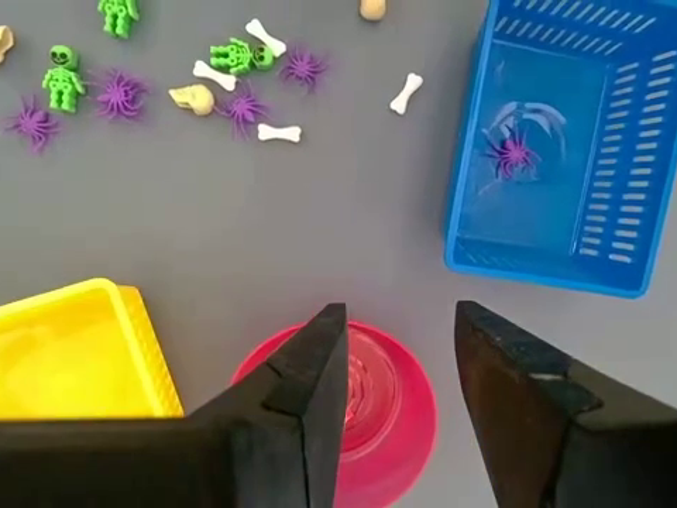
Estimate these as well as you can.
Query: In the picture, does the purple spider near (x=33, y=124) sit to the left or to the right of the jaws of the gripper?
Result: left
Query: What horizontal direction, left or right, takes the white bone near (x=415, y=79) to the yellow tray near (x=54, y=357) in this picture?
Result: left
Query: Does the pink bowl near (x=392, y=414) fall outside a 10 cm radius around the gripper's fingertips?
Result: yep
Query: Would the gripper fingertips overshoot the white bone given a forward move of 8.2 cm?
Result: nope
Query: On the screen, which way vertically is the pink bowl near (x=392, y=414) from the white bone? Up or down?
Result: down
